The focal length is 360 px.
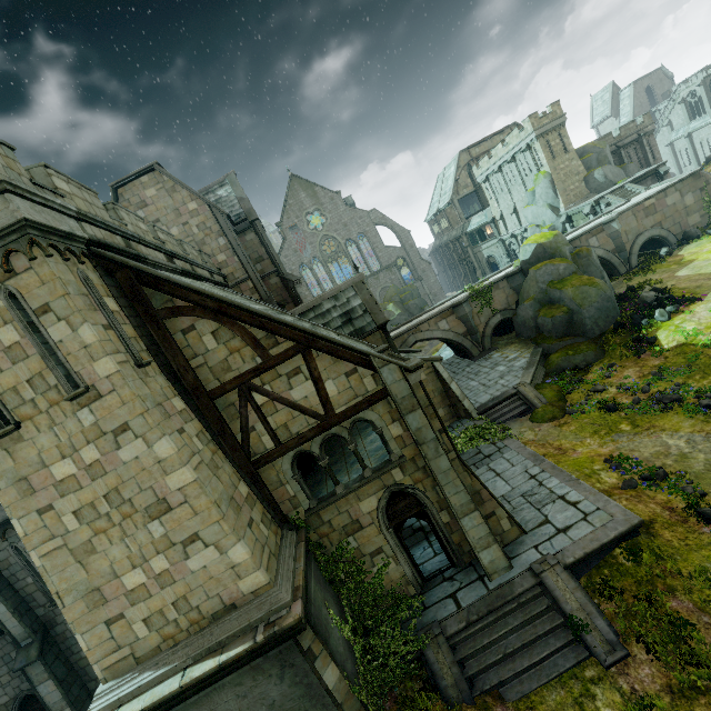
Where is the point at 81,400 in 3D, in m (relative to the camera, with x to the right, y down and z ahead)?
(-5.90, 0.97, 7.66)

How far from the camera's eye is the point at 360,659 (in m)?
10.1

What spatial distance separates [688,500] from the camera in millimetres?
11109

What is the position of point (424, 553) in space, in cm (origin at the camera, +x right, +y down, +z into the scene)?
(253, 723, 1295)

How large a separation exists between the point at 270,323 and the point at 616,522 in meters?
11.6

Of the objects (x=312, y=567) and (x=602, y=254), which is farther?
(x=602, y=254)

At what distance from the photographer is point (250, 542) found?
8.46 metres

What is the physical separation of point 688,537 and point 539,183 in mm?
40701

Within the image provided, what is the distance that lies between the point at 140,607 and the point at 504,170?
5397cm

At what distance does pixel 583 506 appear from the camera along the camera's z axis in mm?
11492

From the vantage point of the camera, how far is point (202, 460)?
8.70 m

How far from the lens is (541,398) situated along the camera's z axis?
20.1m

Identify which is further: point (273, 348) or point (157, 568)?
point (273, 348)

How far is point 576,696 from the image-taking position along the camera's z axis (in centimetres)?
833

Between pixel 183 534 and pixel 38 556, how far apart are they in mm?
3094

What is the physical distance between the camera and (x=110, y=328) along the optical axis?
27.0ft

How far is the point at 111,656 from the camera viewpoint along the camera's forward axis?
8000mm

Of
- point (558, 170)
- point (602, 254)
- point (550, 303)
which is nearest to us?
point (550, 303)

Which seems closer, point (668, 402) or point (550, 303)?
point (668, 402)

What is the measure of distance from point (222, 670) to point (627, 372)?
21.6 meters

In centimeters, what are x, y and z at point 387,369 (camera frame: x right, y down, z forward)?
(92, 41, 1038)

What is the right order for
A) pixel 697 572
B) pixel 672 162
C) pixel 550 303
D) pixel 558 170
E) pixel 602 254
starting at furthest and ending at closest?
1. pixel 672 162
2. pixel 558 170
3. pixel 602 254
4. pixel 550 303
5. pixel 697 572

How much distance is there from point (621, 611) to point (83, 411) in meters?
14.1
